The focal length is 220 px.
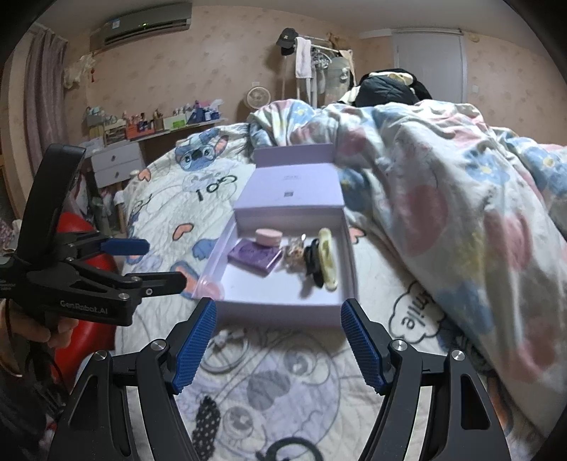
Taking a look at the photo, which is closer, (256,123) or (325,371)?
(325,371)

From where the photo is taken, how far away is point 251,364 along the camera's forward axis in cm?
25.2

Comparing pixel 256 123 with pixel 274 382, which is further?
pixel 256 123

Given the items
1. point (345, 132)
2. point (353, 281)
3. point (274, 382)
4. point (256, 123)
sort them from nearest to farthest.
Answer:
point (274, 382) → point (353, 281) → point (345, 132) → point (256, 123)

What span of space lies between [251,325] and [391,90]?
82.2cm

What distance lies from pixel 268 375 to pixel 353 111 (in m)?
0.673

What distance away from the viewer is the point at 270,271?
0.370 m

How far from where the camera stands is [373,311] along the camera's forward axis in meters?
0.295

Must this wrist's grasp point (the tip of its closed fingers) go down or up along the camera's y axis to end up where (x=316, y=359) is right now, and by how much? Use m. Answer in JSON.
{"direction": "down", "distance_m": 0.115}

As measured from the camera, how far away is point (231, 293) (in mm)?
343

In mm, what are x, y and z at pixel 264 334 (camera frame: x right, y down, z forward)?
(-21, 128, 284)

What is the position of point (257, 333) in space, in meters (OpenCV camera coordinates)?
(-0.032, 0.127, 0.287)

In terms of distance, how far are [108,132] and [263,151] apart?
1657 millimetres

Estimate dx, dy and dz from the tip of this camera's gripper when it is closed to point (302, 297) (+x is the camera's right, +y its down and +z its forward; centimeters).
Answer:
(3.3, 4.7, 19.5)

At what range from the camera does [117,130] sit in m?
1.272

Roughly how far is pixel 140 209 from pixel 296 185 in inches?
18.48

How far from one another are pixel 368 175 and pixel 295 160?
8.88 inches

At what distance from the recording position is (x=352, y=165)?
49.5cm

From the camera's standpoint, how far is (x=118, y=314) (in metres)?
0.096

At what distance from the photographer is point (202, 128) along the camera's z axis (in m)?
1.541

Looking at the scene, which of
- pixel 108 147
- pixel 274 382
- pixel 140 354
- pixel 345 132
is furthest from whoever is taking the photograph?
pixel 108 147

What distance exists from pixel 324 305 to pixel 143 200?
0.636m

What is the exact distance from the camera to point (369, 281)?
339 millimetres

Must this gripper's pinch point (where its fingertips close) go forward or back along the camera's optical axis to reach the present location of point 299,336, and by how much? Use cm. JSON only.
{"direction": "forward", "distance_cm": 14.9}

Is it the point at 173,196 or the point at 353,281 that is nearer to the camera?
the point at 353,281

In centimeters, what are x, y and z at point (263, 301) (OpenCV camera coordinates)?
(-2.4, 9.0, 32.8)

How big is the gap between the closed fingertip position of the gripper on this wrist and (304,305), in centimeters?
13.0
